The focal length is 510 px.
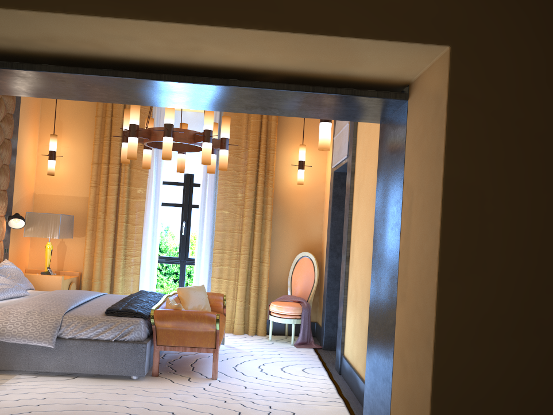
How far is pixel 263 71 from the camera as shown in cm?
272

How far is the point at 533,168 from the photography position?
221 centimetres

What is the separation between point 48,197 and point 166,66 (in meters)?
4.78

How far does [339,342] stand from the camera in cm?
513

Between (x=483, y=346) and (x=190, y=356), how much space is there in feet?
12.4

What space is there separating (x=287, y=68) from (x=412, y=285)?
1264 mm

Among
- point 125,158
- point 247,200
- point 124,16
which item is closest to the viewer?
point 124,16

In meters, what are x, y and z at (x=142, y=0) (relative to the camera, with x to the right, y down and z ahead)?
(-0.56, -0.86, 2.15)

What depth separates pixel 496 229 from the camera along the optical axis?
2191 millimetres

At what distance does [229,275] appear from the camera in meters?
6.74

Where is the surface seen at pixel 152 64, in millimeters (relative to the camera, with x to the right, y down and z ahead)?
(-656, -757, 2708)

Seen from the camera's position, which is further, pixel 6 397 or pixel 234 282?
pixel 234 282

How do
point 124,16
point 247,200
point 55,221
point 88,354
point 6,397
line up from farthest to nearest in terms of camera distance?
1. point 247,200
2. point 55,221
3. point 88,354
4. point 6,397
5. point 124,16

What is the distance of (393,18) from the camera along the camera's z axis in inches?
87.1

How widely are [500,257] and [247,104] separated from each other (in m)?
1.66

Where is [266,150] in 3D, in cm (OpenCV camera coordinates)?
(-14, -75, 682)

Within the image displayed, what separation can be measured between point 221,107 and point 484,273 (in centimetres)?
183

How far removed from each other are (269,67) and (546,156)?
137 centimetres

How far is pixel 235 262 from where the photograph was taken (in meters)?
6.75

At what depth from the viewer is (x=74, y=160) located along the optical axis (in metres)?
6.84

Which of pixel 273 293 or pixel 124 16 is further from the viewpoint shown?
pixel 273 293

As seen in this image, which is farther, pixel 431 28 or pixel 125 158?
pixel 125 158

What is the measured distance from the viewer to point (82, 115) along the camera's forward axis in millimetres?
6871
